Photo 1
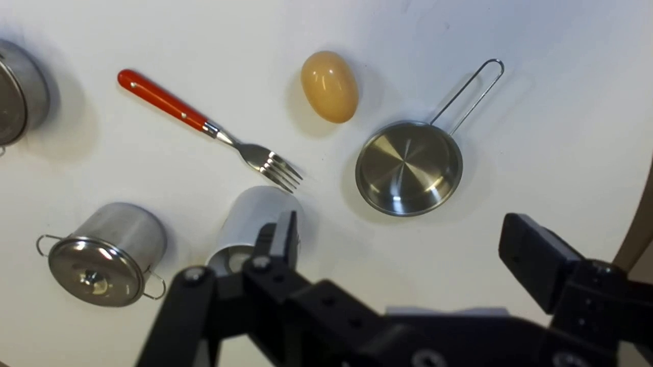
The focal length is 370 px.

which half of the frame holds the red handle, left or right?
left
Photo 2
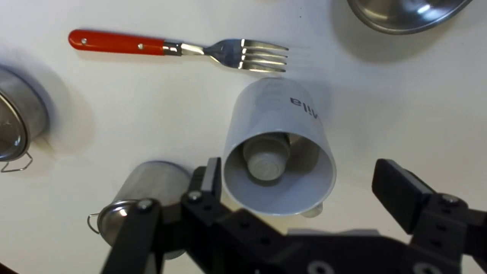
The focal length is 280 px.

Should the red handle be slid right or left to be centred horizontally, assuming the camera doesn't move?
right
